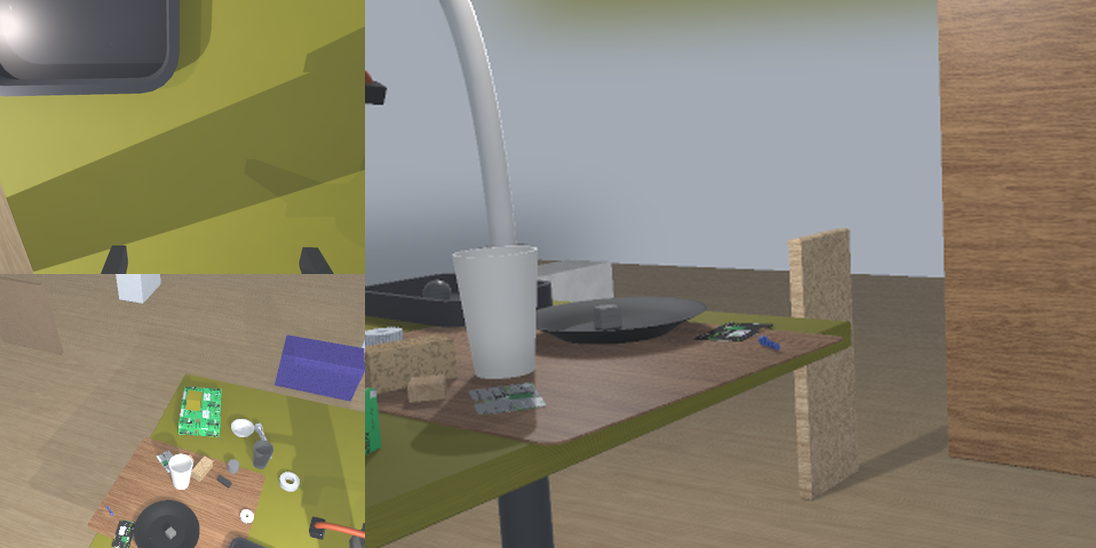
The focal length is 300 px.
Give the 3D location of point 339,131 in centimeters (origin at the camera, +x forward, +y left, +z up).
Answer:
(29.5, -15.2, 0.5)

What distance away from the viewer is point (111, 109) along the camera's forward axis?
26.3cm

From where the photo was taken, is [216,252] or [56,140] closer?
[56,140]

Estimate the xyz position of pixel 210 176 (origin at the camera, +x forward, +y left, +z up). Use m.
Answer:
(0.296, -0.028, -0.039)

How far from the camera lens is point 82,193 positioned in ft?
0.940

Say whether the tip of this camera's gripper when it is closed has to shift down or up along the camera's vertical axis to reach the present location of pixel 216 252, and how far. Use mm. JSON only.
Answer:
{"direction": "down", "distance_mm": 72}

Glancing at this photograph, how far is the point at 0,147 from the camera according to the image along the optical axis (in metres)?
0.263

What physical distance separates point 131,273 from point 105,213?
0.080 m

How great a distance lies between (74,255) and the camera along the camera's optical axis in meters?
0.309

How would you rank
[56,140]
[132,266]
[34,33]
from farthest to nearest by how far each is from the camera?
[132,266] → [56,140] → [34,33]

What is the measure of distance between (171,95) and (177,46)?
2.10 inches

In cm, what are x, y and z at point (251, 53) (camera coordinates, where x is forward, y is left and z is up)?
(26.0, -5.9, 7.2)

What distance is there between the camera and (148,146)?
278mm

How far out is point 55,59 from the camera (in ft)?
0.784

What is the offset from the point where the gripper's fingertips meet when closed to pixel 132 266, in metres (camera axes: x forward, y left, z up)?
(0.187, 0.067, -0.085)

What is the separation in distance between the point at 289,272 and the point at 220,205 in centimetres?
12.8

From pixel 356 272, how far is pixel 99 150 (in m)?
0.333

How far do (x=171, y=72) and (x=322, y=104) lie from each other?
15.1 cm

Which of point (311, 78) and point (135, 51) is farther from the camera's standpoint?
point (311, 78)

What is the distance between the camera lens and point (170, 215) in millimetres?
306

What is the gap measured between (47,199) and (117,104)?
114mm

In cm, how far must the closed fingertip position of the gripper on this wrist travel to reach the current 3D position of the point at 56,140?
18.7

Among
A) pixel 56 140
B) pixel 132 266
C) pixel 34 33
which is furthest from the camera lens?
pixel 132 266

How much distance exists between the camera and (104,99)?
0.850 ft

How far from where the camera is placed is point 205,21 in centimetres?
24.7

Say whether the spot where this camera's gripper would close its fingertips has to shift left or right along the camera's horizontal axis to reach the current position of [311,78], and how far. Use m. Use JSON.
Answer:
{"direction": "right", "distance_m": 0.103}
